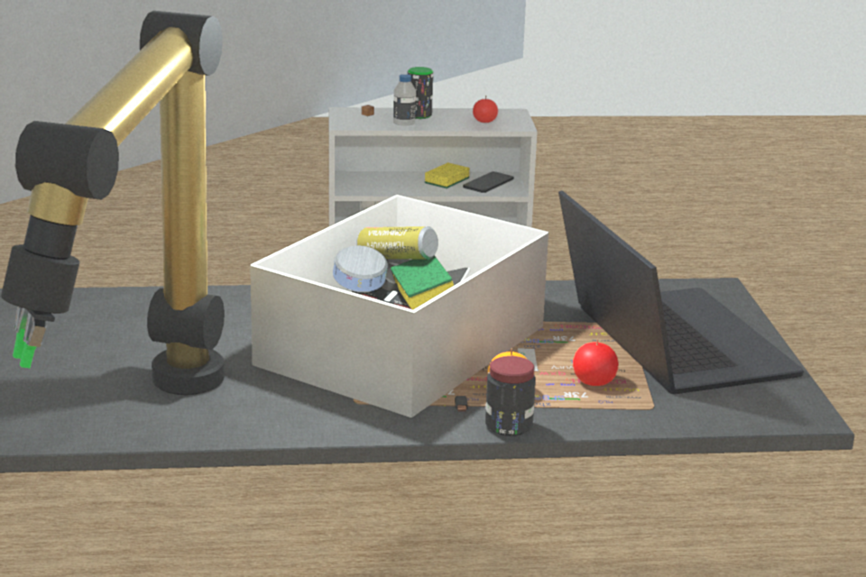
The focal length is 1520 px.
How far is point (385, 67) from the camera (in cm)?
718.1
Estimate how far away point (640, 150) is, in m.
6.576
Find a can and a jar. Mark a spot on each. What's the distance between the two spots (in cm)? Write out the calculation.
Can: at (400, 242), depth ≈ 243.5 cm
Jar: at (511, 396), depth ≈ 217.0 cm
Difference in the image plane ≈ 28.0 cm
Depth difference = 243.5 - 217.0 = 26.5 cm
Straight-line distance = sqrt(difference in the image plane^2 + depth difference^2) = sqrt(28.0^2 + 26.5^2) = 38.6 cm
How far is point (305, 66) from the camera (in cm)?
677.2
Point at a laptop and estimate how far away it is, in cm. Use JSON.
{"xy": [639, 320], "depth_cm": 236.4}
